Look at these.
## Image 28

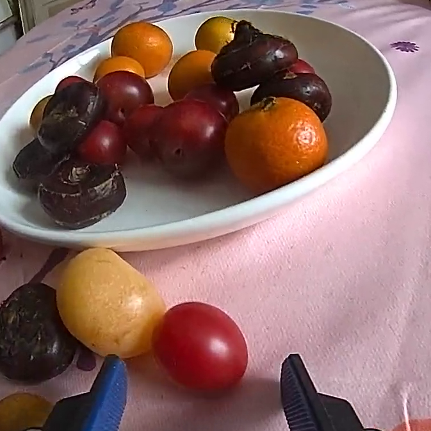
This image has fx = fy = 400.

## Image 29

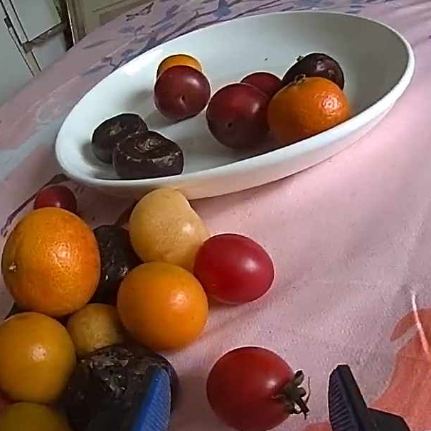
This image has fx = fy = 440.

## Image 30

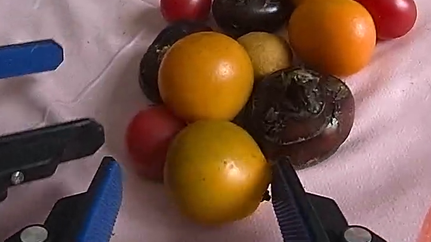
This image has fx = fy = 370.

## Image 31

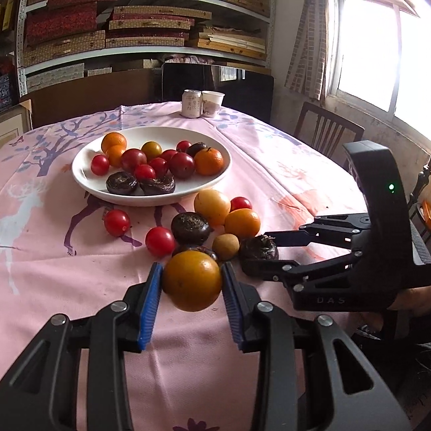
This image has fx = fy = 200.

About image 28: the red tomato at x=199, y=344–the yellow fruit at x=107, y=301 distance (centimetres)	3
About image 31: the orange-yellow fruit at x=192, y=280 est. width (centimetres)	3
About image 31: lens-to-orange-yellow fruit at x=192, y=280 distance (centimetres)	10
